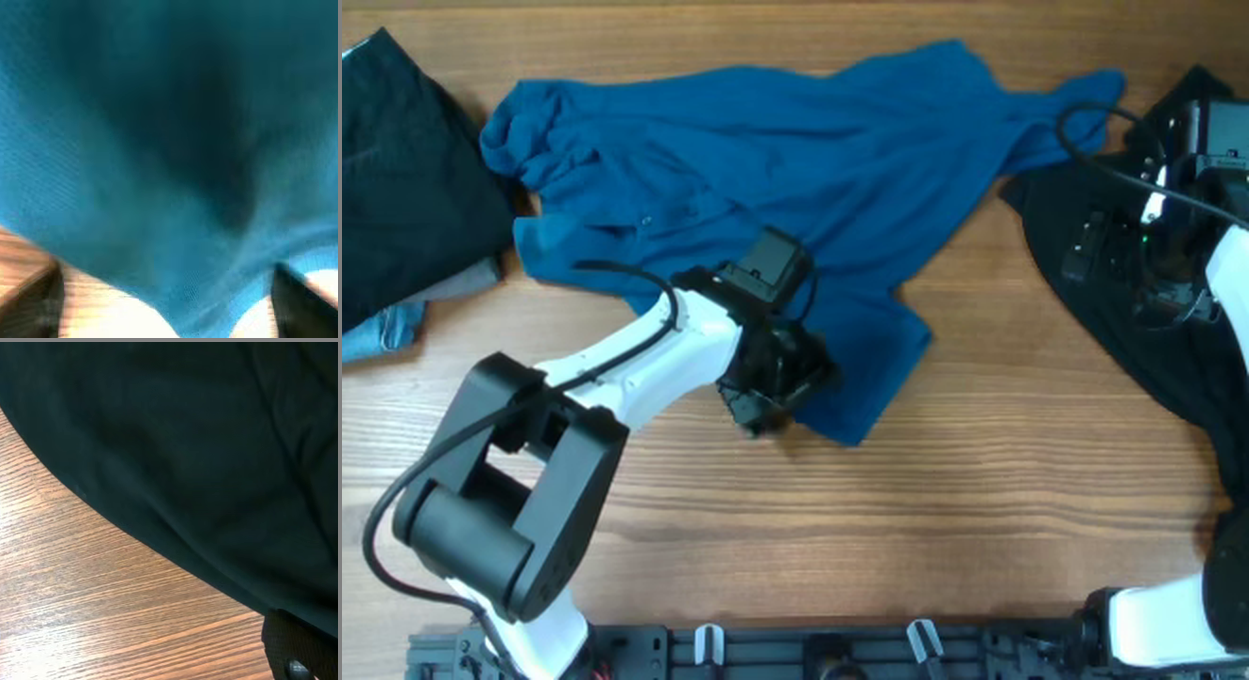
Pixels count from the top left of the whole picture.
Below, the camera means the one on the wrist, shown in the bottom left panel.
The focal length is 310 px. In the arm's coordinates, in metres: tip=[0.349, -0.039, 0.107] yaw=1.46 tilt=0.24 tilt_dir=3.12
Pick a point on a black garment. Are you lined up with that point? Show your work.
Black garment: pixel (255, 454)
Where the gripper would land: (134, 530)
Gap right in the picture ≈ 0.079 m
Gap up in the picture ≈ 0.052 m
Picture right, in the arm's axes = (cos(yaw), sin(yaw)) = (cos(1.46), sin(1.46)) = (0.111, 0.994)
Picture up, in the arm's axes = (-sin(yaw), cos(yaw)) = (-0.994, 0.111)
Move = gap right × picture right + gap up × picture up = 0.079 × (0.111, 0.994) + 0.052 × (-0.994, 0.111) = (-0.043, 0.084) m
Target = tip + move = (0.349, -0.039) + (-0.043, 0.084) = (0.306, 0.045) m
Length of the move = √((-0.043)² + 0.084²) = 0.094 m
Lined up (within 0.02 m)? 0.094 ≥ 0.02, so no
